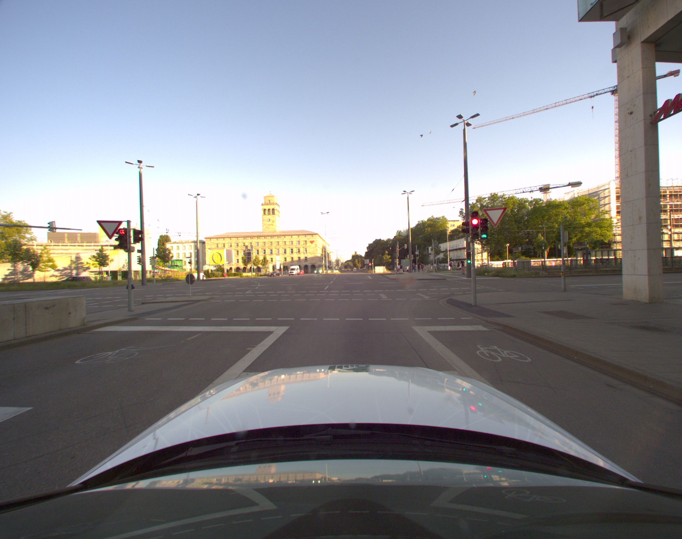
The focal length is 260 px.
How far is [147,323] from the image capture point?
7.34m

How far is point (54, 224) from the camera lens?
69.8 feet

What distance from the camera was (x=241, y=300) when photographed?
12.4m

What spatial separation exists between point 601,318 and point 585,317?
321 millimetres

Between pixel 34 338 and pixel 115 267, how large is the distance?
72.1 meters

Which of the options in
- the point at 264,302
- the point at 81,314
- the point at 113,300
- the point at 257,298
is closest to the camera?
the point at 81,314

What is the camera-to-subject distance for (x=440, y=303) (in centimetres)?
1063

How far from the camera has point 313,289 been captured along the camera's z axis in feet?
59.3

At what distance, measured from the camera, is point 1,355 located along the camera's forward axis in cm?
467

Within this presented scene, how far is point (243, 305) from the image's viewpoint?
36.3 ft

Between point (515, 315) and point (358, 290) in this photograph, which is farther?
point (358, 290)

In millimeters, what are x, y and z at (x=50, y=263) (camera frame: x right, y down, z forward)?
(-63543, -949, 54856)

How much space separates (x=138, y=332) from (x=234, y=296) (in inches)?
317

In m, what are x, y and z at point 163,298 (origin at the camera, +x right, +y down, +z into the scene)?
(-11.13, 1.80, 15.54)

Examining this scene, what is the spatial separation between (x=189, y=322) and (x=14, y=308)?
326cm

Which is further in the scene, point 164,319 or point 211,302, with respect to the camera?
point 211,302

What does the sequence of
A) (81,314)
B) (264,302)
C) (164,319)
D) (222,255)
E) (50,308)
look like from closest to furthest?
(50,308), (81,314), (164,319), (264,302), (222,255)

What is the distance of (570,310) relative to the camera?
26.6 feet

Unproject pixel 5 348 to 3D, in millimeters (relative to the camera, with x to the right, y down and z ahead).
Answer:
(-6548, 1531, 4914)

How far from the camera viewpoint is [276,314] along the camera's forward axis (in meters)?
8.59

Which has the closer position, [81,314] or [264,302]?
[81,314]

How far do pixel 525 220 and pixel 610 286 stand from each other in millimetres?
69415

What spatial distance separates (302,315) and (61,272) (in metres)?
83.3
